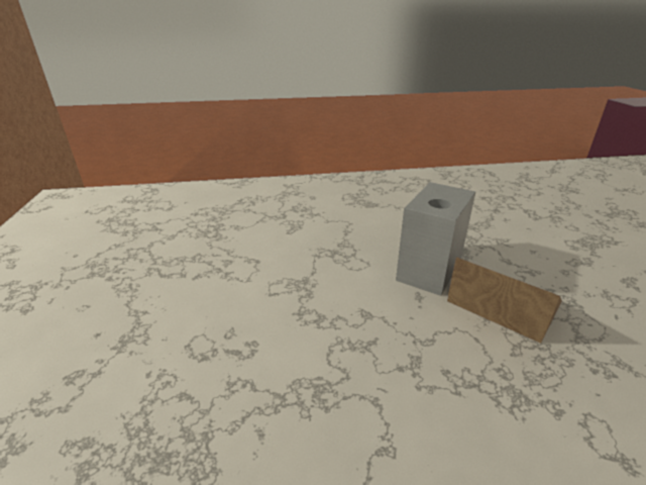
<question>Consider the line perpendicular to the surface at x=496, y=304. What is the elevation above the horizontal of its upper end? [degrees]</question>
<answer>Roughly 0°</answer>
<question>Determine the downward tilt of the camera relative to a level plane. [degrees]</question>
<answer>Roughly 32°</answer>
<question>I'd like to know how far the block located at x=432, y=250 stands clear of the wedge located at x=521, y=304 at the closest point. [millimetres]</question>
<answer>Roughly 8 mm</answer>
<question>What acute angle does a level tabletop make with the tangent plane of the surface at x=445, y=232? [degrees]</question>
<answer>Roughly 90°</answer>
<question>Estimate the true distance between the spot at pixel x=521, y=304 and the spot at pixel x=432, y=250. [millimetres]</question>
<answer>Roughly 82 mm</answer>
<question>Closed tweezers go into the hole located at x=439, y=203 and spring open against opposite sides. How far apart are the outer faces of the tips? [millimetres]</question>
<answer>Roughly 20 mm</answer>
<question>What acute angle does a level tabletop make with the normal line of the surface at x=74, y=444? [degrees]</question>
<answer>Roughly 90°</answer>
